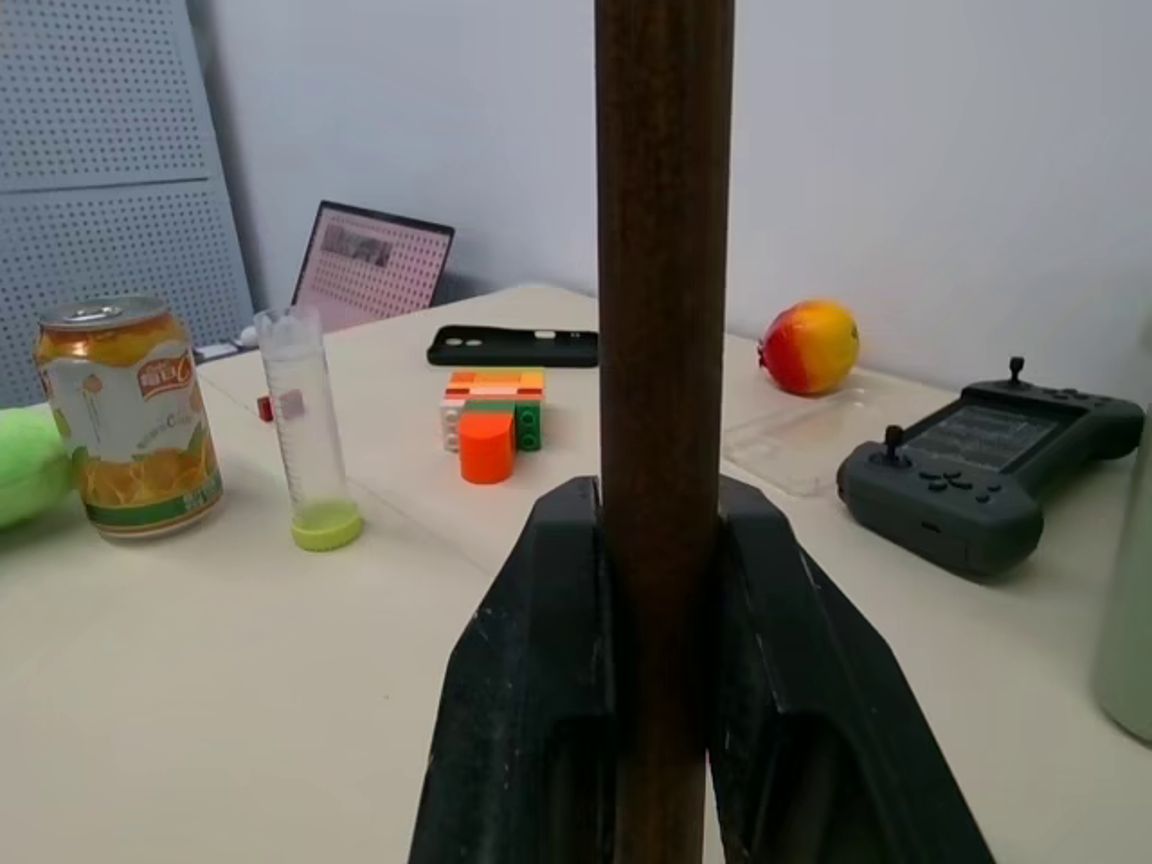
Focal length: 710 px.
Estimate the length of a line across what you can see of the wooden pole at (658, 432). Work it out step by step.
Real span ≈ 1.2 cm
Endpoints: (602, 432), (719, 432)
Apparent span = 719 - 602 = 117 px
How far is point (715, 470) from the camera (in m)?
0.074
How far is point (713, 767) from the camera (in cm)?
7.4
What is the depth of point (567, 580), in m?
0.070
